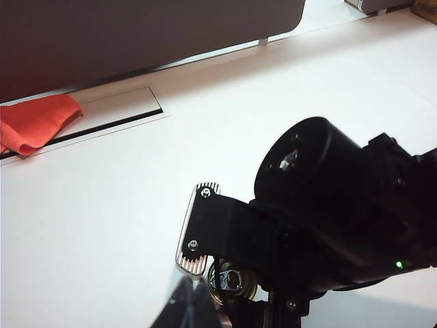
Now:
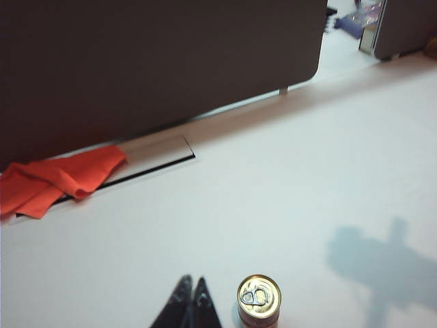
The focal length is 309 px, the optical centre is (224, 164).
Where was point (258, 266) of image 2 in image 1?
hidden
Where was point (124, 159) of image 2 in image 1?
[79, 111]
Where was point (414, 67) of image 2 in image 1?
[401, 24]
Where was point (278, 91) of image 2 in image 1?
[258, 41]
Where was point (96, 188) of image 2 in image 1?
[45, 144]
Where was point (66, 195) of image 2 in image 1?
[9, 150]
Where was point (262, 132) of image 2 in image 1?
[239, 86]
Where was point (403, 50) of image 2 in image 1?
[390, 6]
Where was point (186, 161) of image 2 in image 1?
[153, 116]
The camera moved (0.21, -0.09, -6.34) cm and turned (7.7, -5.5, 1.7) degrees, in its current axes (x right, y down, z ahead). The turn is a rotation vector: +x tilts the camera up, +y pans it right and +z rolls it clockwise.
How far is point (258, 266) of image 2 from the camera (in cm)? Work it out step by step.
Match in image 1: hidden, so can't triangulate
Depth by eye: about 49.3 cm
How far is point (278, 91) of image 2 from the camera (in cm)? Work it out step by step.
Match in image 1: (258, 41)
Lens distortion: small
With the camera's turn undone = (258, 41) rotated by (-7.7, 5.5, -1.7) degrees = (283, 84)
Parallax in y = 84 - 91 = -7 px, too small to triangulate
Depth by eye: about 88.4 cm
